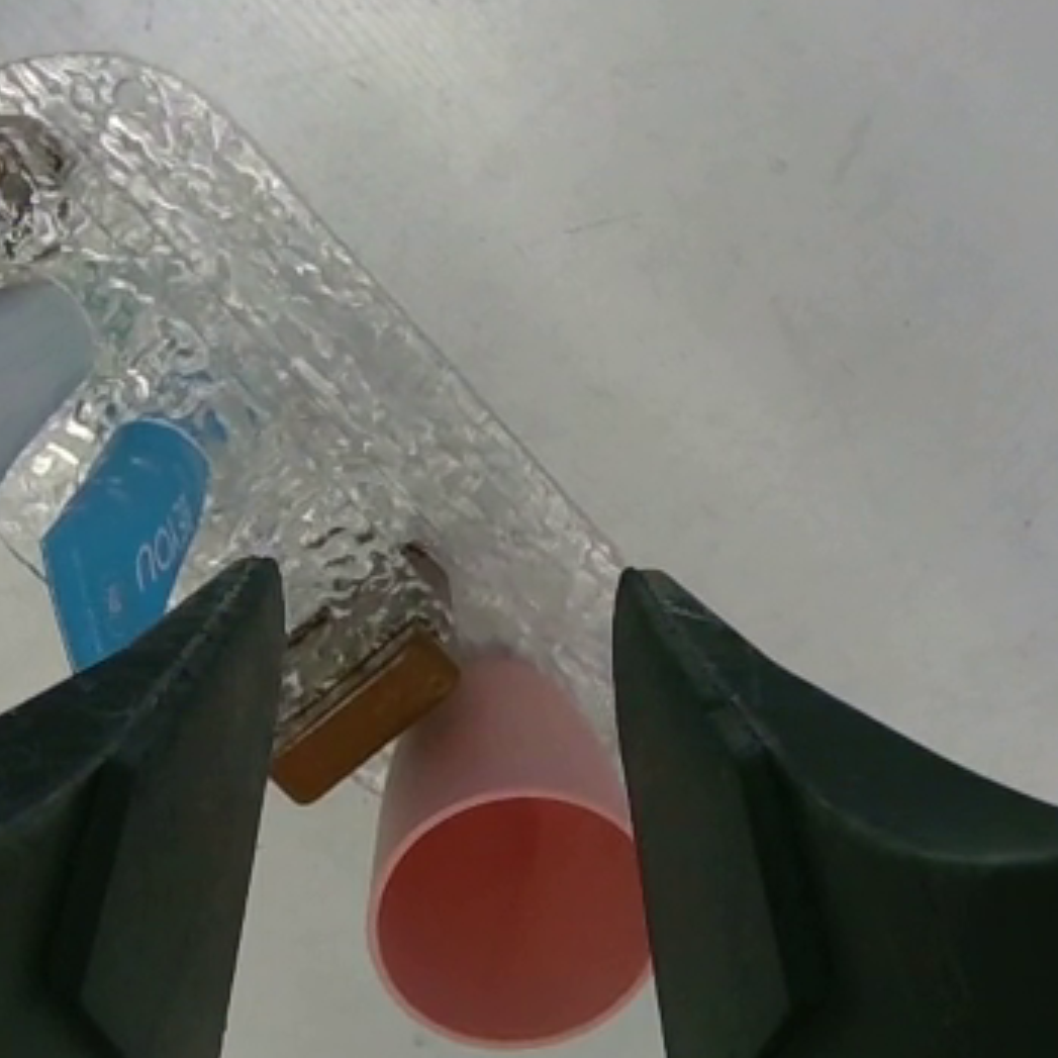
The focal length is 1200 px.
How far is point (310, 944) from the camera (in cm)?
43.0
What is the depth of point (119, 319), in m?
0.299
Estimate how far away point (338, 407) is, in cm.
37.8
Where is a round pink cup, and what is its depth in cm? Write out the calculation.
Location: (510, 929)
Endpoints: (473, 662), (521, 1047)
Size in the image = √((521 − 473)² + (1047 − 662)²) = 388 px
Physical size ≈ 11.0 cm
Distance = focal length × physical size ÷ size in the image = 1200 × 11.0 ÷ 388 = 34.0 cm
